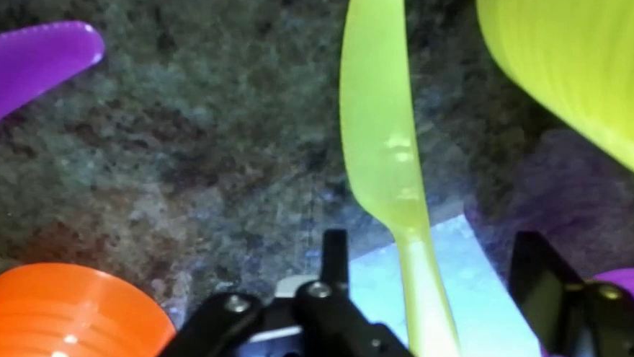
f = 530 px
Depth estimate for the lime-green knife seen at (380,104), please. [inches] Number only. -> 6.1
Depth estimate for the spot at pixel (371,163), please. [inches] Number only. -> 6.4
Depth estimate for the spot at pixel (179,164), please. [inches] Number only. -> 6.6
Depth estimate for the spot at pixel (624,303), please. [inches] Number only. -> 4.6
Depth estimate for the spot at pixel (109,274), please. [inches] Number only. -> 7.5
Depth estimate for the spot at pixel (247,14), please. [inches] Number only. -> 5.6
